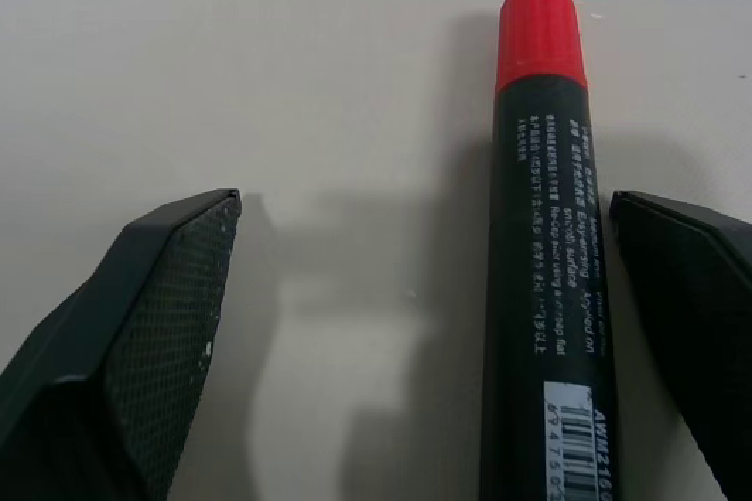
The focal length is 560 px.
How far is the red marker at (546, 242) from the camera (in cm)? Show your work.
Physical size ~ 1.7 cm
Endpoints: (489, 242), (601, 242)
Size in the image = 601 - 489 = 112 px
Depth = focal length * physical size / size in the image = 560 * 1.7 / 112 = 8.5 cm
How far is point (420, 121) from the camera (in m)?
0.118
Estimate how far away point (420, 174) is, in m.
0.112
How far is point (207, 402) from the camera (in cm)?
9.1
